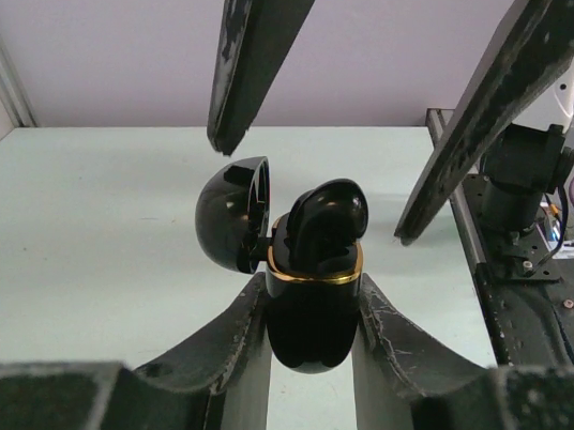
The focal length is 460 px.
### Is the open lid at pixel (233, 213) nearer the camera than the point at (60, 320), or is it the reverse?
The open lid at pixel (233, 213).

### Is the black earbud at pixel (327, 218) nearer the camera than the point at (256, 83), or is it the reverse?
The black earbud at pixel (327, 218).

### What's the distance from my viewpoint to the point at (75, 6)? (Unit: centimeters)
About 75 cm.

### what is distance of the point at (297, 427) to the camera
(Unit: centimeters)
About 8 cm.

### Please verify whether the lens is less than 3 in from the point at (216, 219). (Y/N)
N.

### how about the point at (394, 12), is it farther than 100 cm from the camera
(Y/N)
N.

